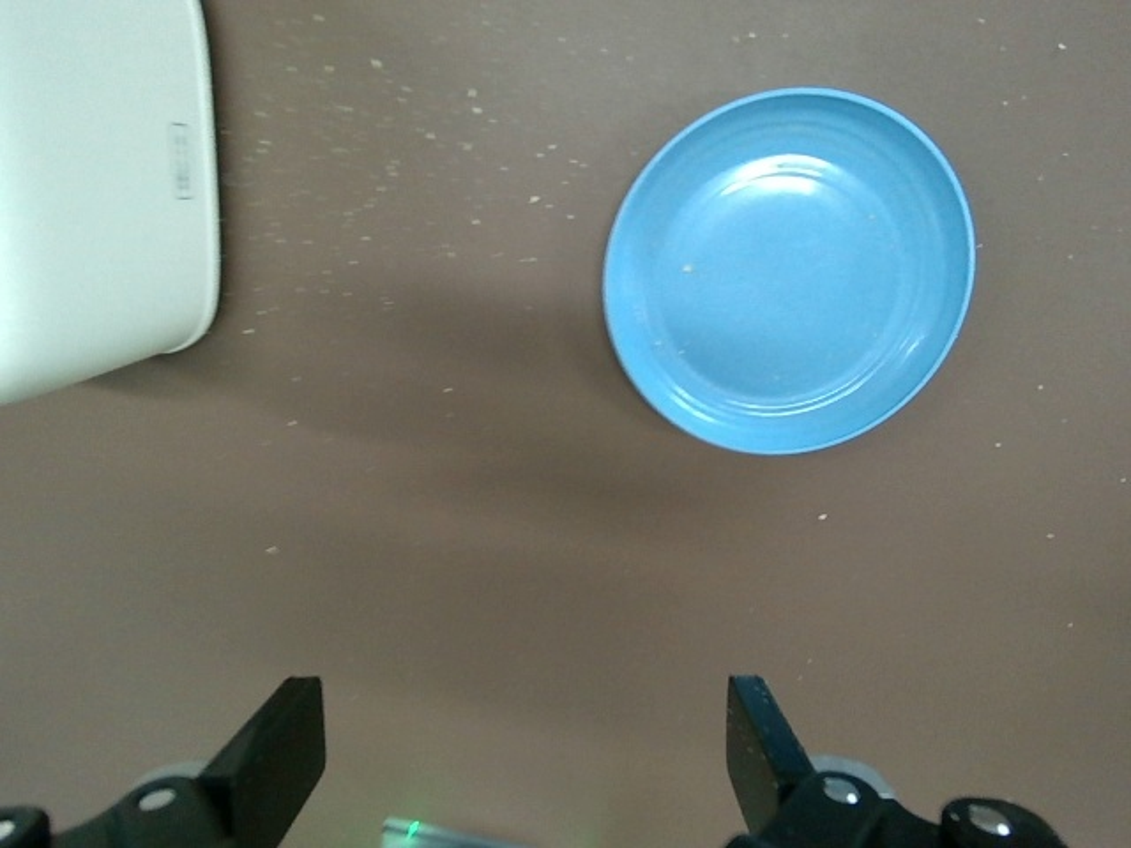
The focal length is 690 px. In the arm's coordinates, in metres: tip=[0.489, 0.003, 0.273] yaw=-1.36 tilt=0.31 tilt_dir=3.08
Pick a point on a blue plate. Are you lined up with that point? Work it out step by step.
Blue plate: pixel (790, 257)
Spot straight below the gripper: (591, 363)
Gap right in the image ≈ 0.113 m
Gap up in the image ≈ 0.065 m
Image right, in the arm's axes = (cos(yaw), sin(yaw)) = (cos(-1.36), sin(-1.36)) = (0.209, -0.978)
Image up, in the arm's axes = (-sin(yaw), cos(yaw)) = (0.978, 0.209)
Move = gap right × image right + gap up × image up = 0.113 × (0.209, -0.978) + 0.065 × (0.978, 0.209) = (0.087, -0.097) m
Target = tip + move = (0.489, 0.003) + (0.087, -0.097) = (0.576, -0.094) m
Length of the move = √(0.087² + (-0.097)²) = 0.130 m
Lined up (within 0.02 m)? 0.130 ≥ 0.02, so no
